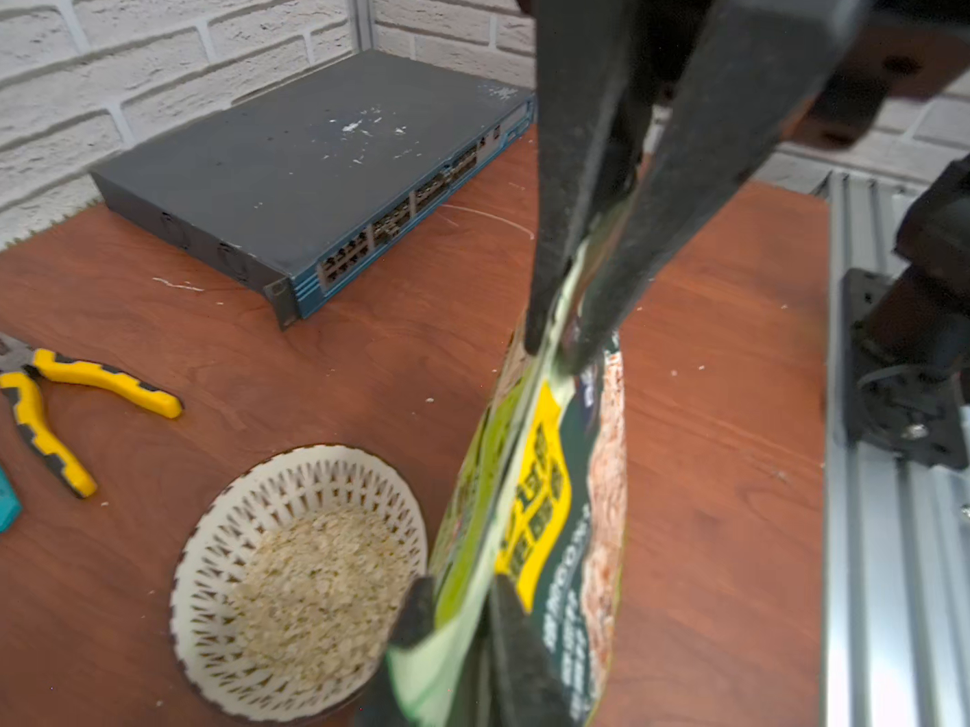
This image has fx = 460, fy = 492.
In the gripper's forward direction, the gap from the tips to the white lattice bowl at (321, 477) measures 14 cm.
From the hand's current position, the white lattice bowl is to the left.
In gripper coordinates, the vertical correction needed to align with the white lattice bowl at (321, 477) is 10 cm down.
